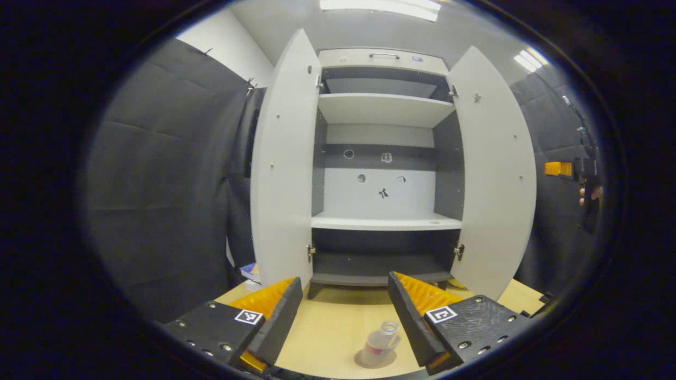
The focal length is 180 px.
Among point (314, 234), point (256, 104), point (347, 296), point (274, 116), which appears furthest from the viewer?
point (256, 104)

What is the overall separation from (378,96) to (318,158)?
33.9 centimetres

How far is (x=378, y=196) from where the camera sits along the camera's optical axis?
2.461 ft

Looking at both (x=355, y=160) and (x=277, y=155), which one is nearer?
(x=277, y=155)

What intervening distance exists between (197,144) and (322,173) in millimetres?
782

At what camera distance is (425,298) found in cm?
8.5

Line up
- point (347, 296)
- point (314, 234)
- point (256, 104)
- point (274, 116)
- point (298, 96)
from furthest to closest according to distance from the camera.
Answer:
point (256, 104) → point (314, 234) → point (347, 296) → point (298, 96) → point (274, 116)

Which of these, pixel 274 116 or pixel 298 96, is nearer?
pixel 274 116

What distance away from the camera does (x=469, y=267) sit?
0.338 m

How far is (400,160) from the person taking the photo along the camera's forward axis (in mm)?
737

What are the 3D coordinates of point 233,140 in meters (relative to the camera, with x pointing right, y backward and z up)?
(-0.742, -1.028, 0.399)

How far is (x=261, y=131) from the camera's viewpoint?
242 mm

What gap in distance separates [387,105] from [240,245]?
1219 millimetres

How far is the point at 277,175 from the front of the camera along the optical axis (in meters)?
0.303

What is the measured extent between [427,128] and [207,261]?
1488 millimetres

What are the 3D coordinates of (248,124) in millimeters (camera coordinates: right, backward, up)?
(-639, -1037, 532)

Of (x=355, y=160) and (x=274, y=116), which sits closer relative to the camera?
(x=274, y=116)

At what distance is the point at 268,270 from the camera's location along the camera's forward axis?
25.1 cm

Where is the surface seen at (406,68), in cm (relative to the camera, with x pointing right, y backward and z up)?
(25.5, -45.9, 52.1)

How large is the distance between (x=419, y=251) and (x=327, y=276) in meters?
0.425

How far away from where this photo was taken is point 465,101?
0.375 m

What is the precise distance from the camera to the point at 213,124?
82.2 centimetres

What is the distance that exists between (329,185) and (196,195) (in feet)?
2.517
